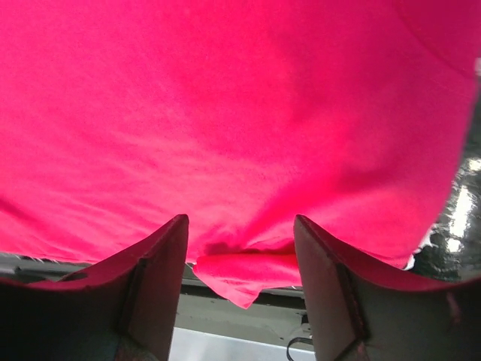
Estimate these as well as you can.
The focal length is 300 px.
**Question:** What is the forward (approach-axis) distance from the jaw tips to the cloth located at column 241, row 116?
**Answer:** I'd say 5.3 cm.

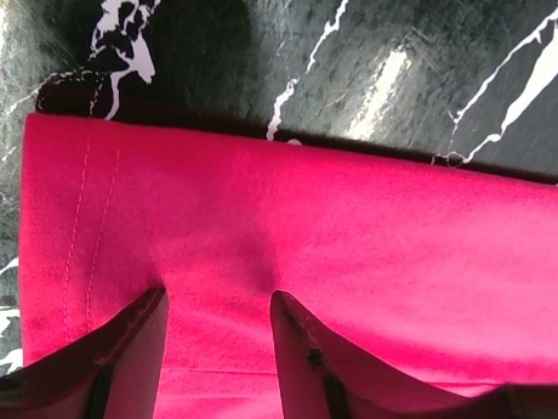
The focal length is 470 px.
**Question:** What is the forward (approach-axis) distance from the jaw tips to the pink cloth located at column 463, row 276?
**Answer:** I'd say 1.8 cm.

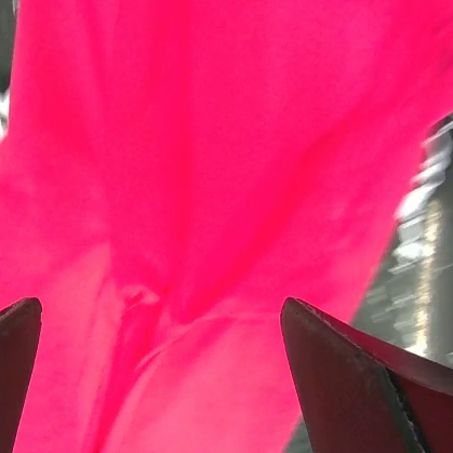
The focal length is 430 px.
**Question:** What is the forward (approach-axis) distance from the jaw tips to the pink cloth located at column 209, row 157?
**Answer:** I'd say 10.3 cm.

